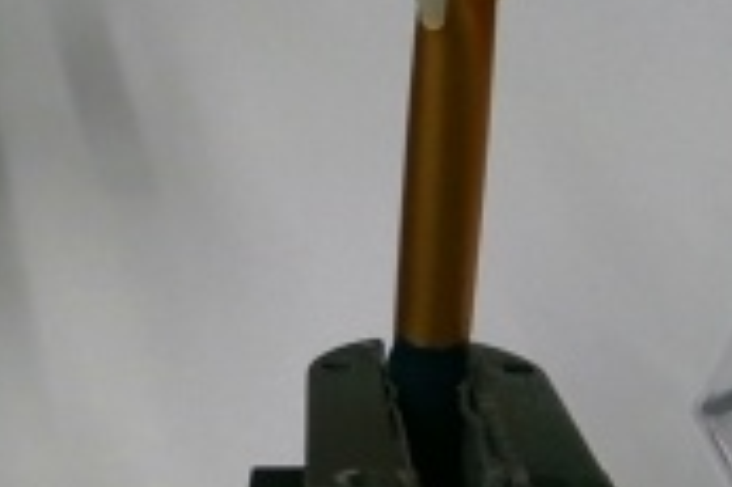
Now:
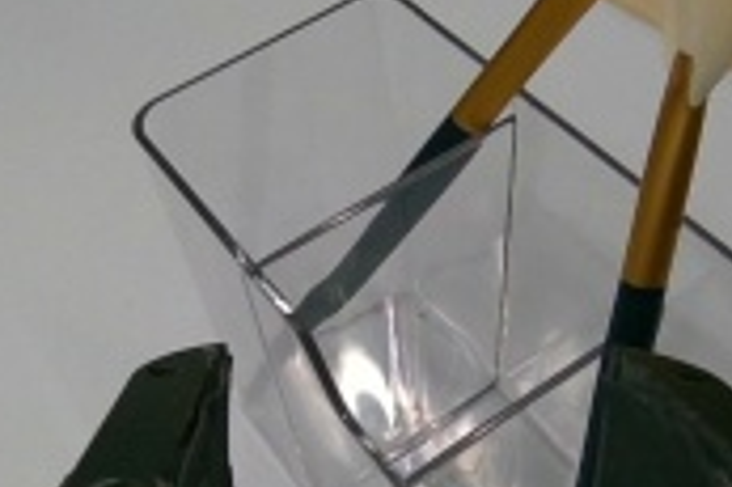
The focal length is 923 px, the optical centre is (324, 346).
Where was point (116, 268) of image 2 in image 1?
[584, 250]
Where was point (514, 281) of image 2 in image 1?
out of view
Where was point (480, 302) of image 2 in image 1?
out of view
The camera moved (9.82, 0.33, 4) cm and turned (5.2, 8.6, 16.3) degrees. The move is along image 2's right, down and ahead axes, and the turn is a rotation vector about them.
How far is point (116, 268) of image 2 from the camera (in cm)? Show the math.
Same point in image 1: (584, 250)
Lens distortion: small
Corrected for the turn = (584, 250) rotated by (-5.2, -8.6, -16.3) degrees = (416, 287)
Parallax in x = 416 − 116 = 300 px
Pixels from centre = 416 − 324 = 92 px
Depth = (focal length × move right − pixels from centre × move ahead) / parallax = (923 × 9.82 − 92 × 4) / 300 = (9063.86 − 368) / 300 = 8695.86 / 300 = 29.0 cm
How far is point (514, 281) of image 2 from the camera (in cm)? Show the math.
Same point in image 1: out of view, so can't triangulate
Depth by eye ≈ 20.7 cm
